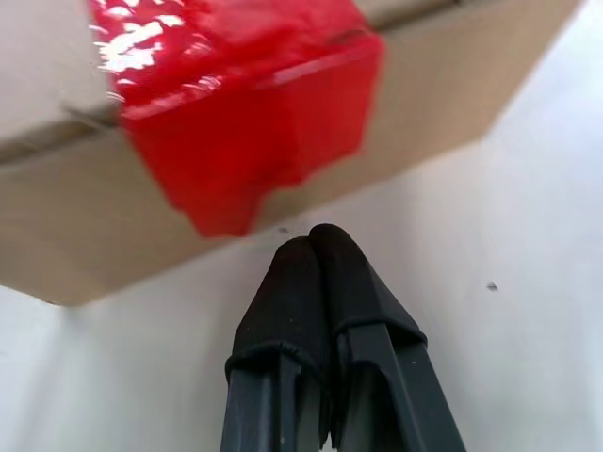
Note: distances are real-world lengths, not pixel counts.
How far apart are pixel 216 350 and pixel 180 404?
0.015 metres

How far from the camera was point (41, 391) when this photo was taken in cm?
9.3

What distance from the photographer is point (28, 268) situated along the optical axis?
0.260 feet

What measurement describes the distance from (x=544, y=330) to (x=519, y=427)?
0.025m

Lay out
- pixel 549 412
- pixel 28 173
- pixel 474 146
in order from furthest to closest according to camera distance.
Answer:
1. pixel 474 146
2. pixel 549 412
3. pixel 28 173

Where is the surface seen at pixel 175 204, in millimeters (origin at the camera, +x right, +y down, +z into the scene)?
(-24, -3, 73)

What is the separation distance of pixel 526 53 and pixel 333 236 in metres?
0.064

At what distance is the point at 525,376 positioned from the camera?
8.9cm

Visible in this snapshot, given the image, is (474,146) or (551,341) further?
(474,146)

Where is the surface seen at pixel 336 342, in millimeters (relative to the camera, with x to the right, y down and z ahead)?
(7, 20, 60)

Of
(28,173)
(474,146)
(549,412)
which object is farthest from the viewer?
(474,146)

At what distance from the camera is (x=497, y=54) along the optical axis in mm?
83

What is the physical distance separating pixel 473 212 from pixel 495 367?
0.043 meters

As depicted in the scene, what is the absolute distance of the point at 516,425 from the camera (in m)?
0.084

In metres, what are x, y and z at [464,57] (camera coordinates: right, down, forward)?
(0.036, -0.035, 0.079)

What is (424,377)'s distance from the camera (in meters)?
0.056

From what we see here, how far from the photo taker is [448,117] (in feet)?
0.321

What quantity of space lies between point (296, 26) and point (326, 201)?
2.05 inches

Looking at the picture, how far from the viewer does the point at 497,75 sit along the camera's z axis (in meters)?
0.091

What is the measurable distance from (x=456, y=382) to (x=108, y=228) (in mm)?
88

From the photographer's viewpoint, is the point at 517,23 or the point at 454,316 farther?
the point at 454,316

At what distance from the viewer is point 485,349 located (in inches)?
3.62

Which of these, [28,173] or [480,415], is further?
[480,415]
